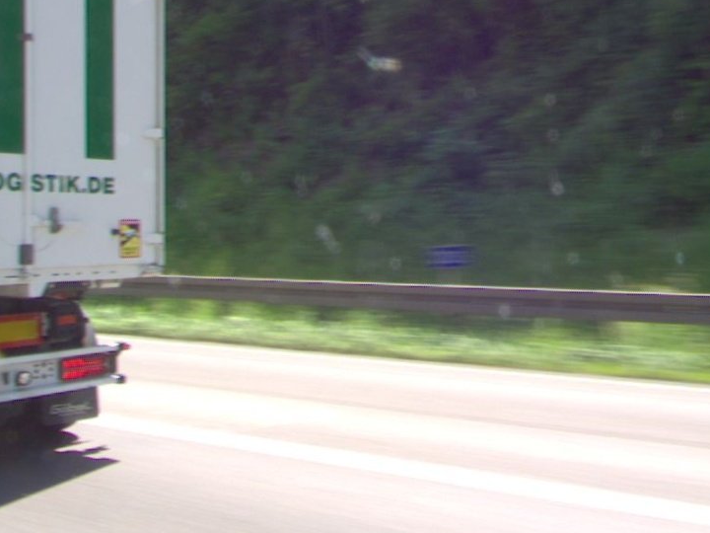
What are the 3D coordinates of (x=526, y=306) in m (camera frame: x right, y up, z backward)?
(1.91, -0.42, -10.62)

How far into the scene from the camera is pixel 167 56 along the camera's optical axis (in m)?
6.19

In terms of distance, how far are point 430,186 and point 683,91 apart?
204 inches

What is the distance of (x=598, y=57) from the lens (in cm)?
1869

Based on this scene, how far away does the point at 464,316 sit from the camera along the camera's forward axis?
12.9 meters

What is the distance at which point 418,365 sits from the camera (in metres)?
10.4

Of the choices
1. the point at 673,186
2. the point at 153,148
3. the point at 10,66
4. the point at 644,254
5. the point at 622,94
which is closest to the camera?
the point at 10,66

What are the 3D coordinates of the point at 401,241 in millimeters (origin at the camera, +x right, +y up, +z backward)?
(799, 406, -15892)

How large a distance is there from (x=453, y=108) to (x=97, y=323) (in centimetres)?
1643

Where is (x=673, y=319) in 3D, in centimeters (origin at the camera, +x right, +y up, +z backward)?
(323, -52, -955)

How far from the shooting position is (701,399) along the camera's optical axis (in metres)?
8.06

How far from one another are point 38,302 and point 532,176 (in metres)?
11.7

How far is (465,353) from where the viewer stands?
10.6 meters

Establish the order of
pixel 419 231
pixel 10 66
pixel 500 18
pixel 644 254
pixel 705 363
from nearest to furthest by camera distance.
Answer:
pixel 10 66 → pixel 705 363 → pixel 644 254 → pixel 419 231 → pixel 500 18

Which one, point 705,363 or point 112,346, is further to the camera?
point 705,363

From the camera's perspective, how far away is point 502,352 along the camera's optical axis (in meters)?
10.4

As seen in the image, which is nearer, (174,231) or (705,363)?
(174,231)

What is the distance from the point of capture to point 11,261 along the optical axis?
5.43 meters

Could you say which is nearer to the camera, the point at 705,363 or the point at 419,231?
the point at 705,363

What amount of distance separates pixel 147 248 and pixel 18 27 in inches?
57.2

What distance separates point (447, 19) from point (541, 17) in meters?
2.90

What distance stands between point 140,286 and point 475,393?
357cm

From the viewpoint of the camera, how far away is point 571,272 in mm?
13308
